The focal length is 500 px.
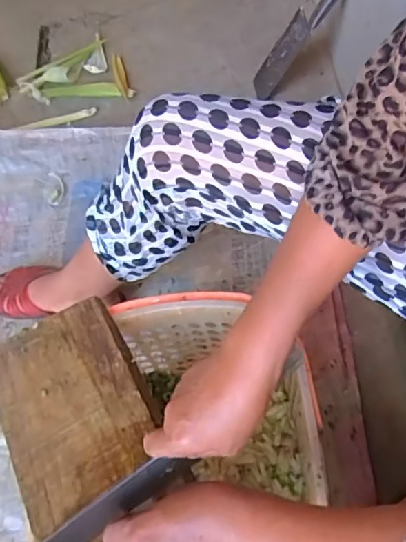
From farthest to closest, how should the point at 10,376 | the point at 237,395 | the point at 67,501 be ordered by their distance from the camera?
1. the point at 10,376
2. the point at 67,501
3. the point at 237,395

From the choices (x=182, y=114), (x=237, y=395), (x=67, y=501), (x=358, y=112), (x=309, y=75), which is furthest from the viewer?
(x=309, y=75)

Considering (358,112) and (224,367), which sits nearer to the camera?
(358,112)

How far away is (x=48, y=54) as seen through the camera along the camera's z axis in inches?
48.57

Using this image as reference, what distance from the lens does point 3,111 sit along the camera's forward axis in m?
1.144

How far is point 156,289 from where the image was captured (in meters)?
0.881

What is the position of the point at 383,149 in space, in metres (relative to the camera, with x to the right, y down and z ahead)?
(0.138, -0.094, 0.355)

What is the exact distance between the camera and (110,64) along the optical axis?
1205 millimetres

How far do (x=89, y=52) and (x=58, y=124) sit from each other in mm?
208

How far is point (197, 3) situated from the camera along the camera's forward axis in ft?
4.211

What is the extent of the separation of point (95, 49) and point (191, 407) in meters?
1.002

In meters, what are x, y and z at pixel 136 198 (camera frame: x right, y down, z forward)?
(-0.068, -0.083, 0.553)

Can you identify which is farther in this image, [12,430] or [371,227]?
[12,430]

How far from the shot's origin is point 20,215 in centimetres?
100.1

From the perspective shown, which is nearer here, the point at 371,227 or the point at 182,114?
the point at 371,227

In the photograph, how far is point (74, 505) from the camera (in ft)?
1.724

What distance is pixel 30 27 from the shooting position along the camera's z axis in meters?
1.253

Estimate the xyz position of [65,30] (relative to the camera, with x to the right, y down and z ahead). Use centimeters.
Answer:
(-33.7, -61.1, 126.2)

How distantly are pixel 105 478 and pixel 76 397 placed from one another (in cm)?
8.9

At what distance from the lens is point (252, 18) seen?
49.59 inches

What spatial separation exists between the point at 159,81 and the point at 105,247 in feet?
2.223

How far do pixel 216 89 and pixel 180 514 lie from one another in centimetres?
97.0

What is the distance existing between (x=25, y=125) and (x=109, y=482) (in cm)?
82.1
